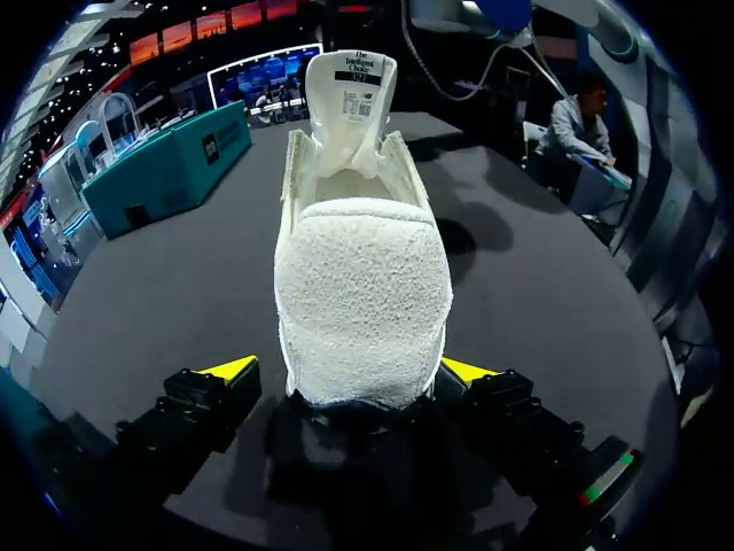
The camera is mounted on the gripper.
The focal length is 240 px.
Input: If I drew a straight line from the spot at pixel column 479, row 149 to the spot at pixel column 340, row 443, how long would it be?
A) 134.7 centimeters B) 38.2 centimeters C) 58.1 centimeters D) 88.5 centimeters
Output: C)
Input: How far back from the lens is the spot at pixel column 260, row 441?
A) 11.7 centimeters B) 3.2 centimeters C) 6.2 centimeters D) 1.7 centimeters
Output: A)
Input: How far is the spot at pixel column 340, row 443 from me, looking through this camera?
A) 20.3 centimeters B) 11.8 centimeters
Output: B)
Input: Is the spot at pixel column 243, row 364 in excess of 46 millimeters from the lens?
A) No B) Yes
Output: B)
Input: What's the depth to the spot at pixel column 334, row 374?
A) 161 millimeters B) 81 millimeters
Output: B)
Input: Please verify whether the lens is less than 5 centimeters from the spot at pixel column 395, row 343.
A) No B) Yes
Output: A)
